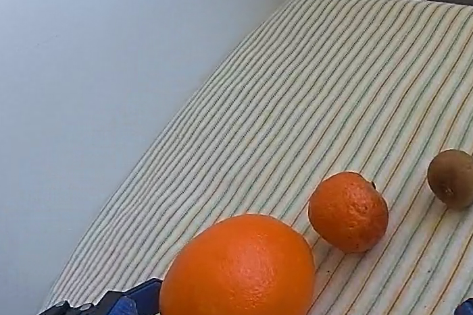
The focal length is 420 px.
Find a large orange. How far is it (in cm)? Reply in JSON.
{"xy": [237, 289], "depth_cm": 16.1}
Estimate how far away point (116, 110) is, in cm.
32.1
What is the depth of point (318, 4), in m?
0.339
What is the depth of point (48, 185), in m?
0.301
